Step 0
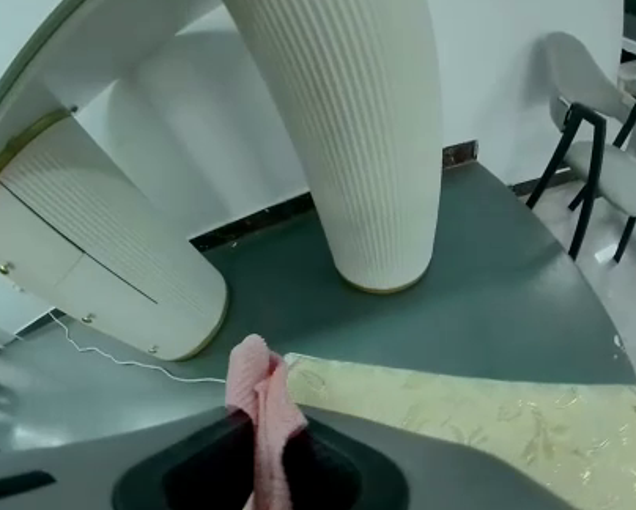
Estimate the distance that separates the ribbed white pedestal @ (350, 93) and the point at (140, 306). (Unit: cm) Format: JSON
{"value_cm": 61.6}
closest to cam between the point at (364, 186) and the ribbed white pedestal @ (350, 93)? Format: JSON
{"value": "ribbed white pedestal @ (350, 93)"}
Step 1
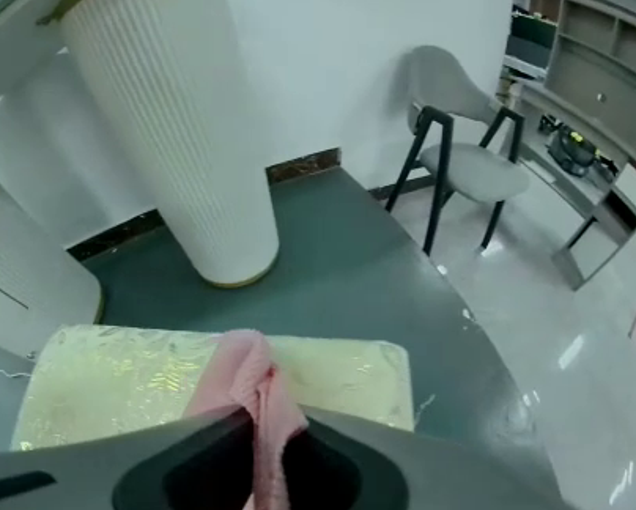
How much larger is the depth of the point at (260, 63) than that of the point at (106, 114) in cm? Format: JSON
{"value_cm": 38.5}
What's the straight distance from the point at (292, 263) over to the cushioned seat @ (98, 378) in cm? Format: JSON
{"value_cm": 63.0}
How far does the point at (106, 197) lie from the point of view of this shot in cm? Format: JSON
{"value_cm": 68.0}
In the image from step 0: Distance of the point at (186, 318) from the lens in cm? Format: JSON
{"value_cm": 59.2}
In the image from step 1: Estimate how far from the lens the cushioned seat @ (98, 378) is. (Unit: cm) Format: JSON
{"value_cm": 11.7}
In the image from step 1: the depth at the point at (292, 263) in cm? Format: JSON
{"value_cm": 73.8}
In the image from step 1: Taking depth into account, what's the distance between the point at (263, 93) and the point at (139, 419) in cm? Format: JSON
{"value_cm": 93.0}
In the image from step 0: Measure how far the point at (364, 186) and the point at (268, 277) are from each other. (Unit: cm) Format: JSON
{"value_cm": 51.1}
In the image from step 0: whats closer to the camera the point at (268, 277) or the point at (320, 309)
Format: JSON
{"value": "point at (320, 309)"}
